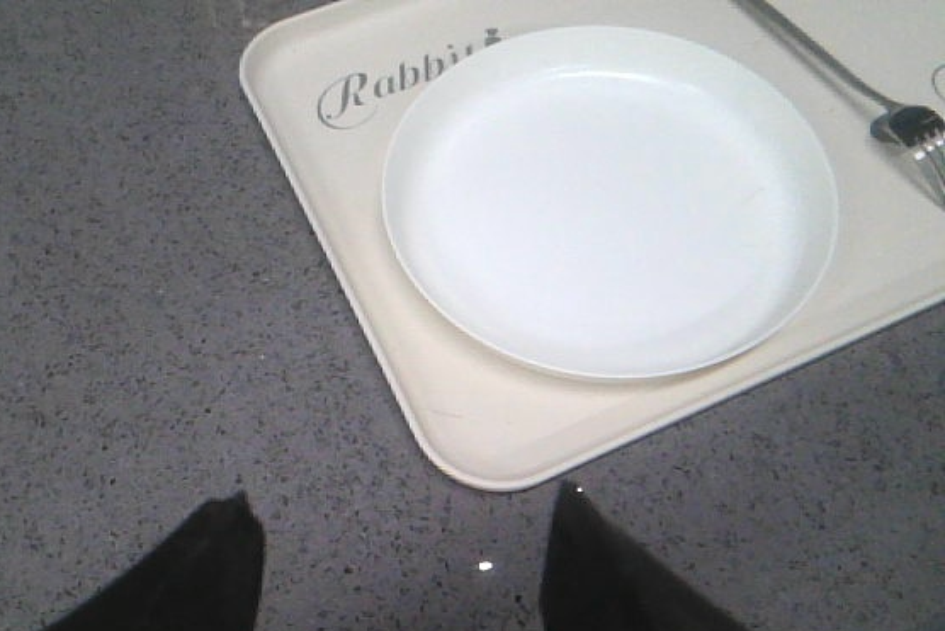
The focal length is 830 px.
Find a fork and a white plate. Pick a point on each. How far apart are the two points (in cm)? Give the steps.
Fork: pixel (908, 126), depth ≈ 36.9 cm
White plate: pixel (611, 203), depth ≈ 36.2 cm
Gap across the image ≈ 13.6 cm
Depth gap = 36.9 - 36.2 = 0.7 cm
Total distance = sqrt(gap across the image^2 + depth gap^2) = sqrt(13.6^2 + 0.7^2) = 13.6 cm
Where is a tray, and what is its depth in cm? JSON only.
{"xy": [330, 77], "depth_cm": 41.0}
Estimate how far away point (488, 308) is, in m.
0.338
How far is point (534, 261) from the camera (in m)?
0.349
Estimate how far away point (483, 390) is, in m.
0.324
